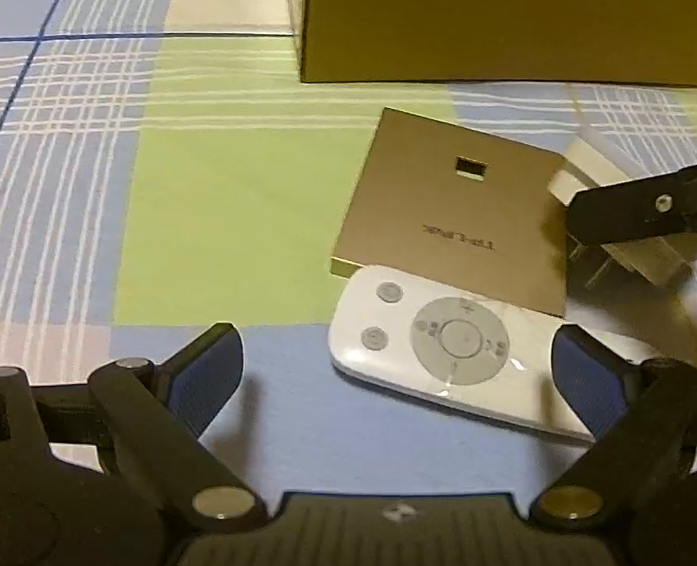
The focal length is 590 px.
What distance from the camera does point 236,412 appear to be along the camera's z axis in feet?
0.595

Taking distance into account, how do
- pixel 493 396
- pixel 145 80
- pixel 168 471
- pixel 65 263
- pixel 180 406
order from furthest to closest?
1. pixel 145 80
2. pixel 65 263
3. pixel 493 396
4. pixel 180 406
5. pixel 168 471

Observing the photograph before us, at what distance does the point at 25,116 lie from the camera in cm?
24.0

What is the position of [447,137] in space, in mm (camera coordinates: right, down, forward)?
(43, -62, 247)

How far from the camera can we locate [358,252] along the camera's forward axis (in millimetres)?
209

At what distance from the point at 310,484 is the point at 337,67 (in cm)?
18.4

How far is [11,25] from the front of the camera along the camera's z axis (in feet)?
0.901

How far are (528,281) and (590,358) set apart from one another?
0.319 ft

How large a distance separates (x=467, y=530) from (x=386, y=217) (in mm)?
168

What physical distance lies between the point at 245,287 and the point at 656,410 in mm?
151

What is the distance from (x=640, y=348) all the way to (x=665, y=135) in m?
0.147

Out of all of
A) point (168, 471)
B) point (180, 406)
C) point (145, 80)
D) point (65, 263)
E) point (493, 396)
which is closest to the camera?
point (168, 471)

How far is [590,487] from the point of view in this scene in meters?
0.066

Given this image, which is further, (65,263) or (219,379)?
(65,263)

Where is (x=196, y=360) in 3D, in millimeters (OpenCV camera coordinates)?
(-31, 17, 120)

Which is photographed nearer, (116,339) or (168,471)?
(168,471)

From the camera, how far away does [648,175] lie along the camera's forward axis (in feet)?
0.859

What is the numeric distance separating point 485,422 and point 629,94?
8.59 inches

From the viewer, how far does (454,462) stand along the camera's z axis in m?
0.179

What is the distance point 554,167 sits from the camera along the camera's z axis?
0.244m

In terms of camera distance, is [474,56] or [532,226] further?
[474,56]

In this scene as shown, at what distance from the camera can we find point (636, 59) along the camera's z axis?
0.922 feet

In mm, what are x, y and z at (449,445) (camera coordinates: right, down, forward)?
(31, 52, 182)
